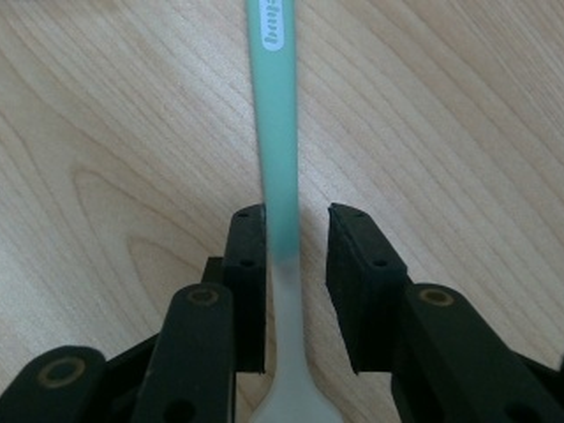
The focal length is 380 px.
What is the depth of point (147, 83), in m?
0.12
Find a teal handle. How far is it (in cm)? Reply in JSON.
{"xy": [277, 110], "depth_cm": 12.3}
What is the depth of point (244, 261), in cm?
7.5
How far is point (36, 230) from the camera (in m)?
0.12
